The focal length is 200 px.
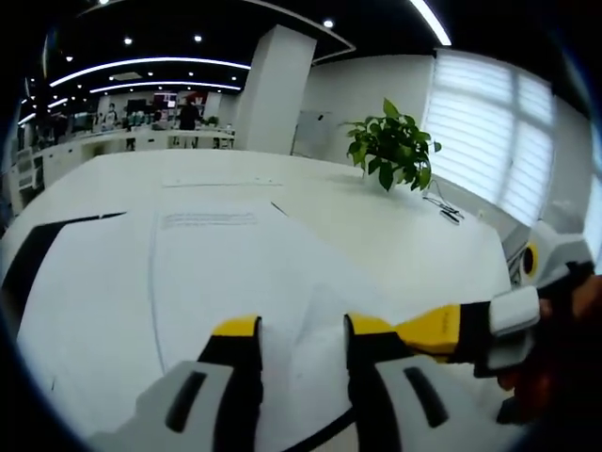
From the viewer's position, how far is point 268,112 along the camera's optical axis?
2.398 meters

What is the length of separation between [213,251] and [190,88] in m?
7.248

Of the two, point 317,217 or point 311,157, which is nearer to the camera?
point 317,217

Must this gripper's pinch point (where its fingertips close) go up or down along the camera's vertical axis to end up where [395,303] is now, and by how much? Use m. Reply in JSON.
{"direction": "down", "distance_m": 0.023}

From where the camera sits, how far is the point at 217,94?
5057 mm

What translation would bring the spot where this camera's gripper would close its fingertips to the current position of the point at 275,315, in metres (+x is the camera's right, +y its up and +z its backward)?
(-0.024, -0.006, -0.015)

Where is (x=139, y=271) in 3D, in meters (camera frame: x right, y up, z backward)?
(-0.142, -0.040, -0.125)

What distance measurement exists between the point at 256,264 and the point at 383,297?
0.134 meters

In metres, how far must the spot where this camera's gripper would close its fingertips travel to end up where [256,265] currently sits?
0.081

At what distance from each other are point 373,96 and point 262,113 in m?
1.628

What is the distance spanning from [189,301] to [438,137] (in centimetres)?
253.4

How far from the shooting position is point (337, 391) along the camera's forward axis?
0.275 ft

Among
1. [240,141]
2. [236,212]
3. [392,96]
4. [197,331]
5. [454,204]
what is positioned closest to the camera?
[197,331]

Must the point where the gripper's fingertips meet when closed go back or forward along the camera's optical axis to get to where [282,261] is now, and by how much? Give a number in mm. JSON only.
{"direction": "forward", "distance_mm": 76}

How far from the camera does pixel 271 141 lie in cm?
265.6

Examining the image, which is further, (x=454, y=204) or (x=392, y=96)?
(x=392, y=96)

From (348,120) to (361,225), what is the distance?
2.974 m

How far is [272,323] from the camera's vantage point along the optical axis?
4.88 inches

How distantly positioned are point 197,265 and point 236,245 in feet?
0.167

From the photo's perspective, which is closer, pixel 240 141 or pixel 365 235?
pixel 365 235

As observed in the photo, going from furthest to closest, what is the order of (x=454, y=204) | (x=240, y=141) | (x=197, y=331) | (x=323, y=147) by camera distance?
(x=323, y=147) > (x=240, y=141) > (x=454, y=204) > (x=197, y=331)

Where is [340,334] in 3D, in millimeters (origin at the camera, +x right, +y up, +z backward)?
(27, -79, -125)

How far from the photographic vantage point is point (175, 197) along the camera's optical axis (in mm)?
291

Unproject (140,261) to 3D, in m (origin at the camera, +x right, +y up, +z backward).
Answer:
(-0.151, -0.033, -0.135)

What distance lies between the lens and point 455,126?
1.517 meters

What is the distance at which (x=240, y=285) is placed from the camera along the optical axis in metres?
0.149

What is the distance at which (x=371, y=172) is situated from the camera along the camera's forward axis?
2.192ft
